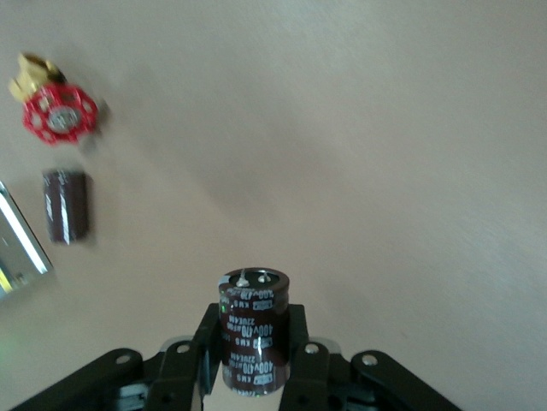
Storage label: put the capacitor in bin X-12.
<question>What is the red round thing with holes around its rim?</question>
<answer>a valve handwheel</answer>
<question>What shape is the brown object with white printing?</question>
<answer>It is a cylinder.</answer>
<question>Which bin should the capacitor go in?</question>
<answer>It should go in bin X-12.</answer>
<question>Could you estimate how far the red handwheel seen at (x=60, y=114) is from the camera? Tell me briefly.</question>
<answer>Depth: 246 millimetres.</answer>
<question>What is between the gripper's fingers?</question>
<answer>a dark brown capacitor</answer>
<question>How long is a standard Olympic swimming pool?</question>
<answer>50 metres</answer>
